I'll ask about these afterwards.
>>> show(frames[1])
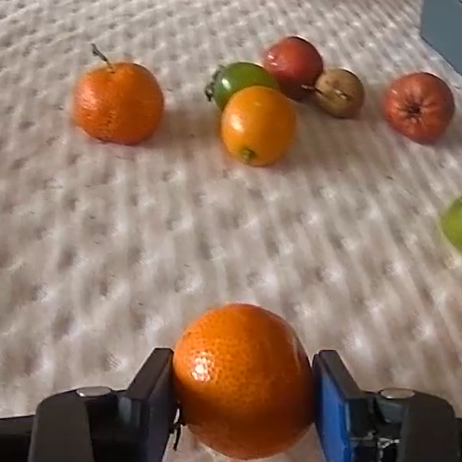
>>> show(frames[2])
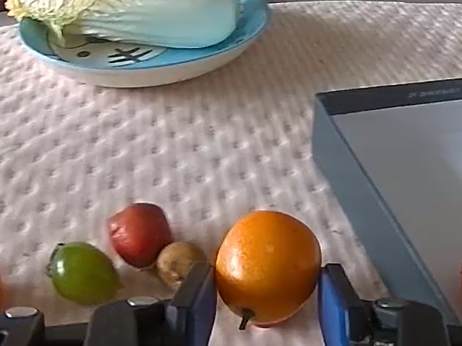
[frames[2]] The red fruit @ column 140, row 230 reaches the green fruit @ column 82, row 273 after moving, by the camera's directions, 23mm to the left, 17mm down and 17mm back.
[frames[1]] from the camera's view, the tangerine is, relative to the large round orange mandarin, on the left.
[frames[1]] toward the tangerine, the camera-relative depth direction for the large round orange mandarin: farther
